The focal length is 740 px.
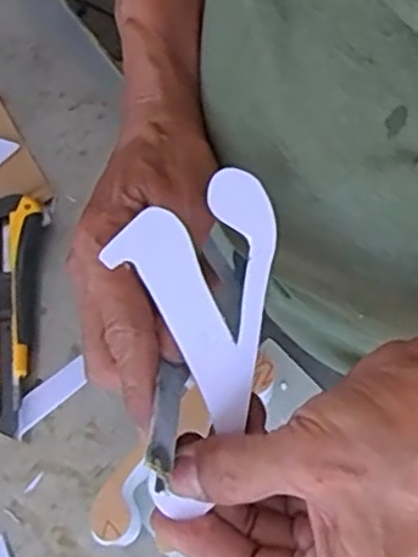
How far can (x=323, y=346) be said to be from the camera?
463 millimetres

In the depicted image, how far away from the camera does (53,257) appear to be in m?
0.541

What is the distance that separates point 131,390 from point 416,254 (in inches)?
4.91

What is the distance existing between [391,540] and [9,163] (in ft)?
1.353

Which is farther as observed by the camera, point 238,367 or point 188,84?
point 188,84

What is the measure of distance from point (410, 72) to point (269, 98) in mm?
61

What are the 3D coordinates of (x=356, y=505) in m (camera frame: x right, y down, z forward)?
(0.049, 0.075, 0.251)

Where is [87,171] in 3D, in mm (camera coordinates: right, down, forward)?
(-93, -82, 560)

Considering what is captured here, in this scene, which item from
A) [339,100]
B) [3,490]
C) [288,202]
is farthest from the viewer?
[3,490]

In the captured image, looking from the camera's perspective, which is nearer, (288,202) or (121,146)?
(288,202)

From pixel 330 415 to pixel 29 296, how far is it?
0.323m

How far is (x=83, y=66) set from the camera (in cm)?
59.3

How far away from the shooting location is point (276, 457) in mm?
257

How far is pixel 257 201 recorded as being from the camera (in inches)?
11.45

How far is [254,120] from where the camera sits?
0.311m

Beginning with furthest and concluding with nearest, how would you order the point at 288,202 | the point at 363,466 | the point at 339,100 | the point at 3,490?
the point at 3,490 > the point at 288,202 > the point at 339,100 > the point at 363,466

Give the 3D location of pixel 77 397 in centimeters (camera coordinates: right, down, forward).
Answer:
(-8.7, 7.9, 50.2)

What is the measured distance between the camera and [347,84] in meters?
0.277

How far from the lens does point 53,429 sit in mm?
499

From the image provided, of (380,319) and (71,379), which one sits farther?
(71,379)

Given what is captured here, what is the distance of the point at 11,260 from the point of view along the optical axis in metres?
0.525

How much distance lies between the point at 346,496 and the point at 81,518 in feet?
0.897

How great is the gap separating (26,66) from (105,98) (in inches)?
2.96
